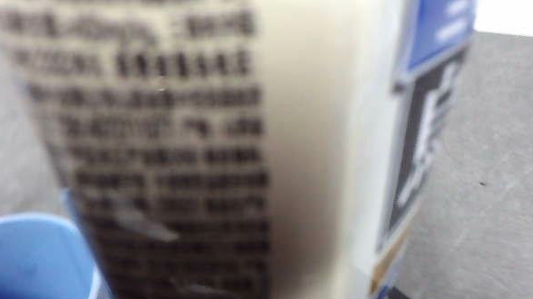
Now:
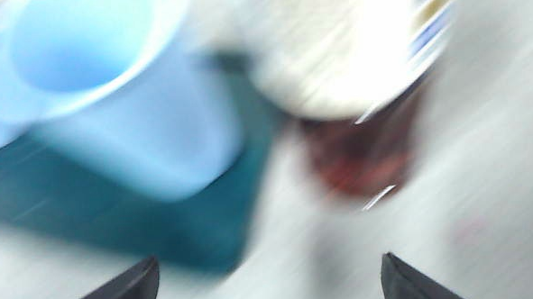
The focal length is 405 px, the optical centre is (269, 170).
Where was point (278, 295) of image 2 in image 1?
out of view
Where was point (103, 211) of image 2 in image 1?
out of view
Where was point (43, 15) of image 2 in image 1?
out of view
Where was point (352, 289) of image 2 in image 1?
out of view
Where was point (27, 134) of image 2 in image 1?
out of view
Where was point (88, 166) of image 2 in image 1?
out of view
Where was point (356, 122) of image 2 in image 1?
out of view
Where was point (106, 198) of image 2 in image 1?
out of view
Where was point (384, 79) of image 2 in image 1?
out of view
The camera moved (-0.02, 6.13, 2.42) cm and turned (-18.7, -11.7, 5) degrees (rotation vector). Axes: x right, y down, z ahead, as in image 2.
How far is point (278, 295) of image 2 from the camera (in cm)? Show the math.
Same point in image 1: out of view, so can't triangulate
Estimated depth ≈ 20.9 cm
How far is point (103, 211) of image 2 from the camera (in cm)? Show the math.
Same point in image 1: out of view, so can't triangulate
Estimated depth ≈ 24.9 cm
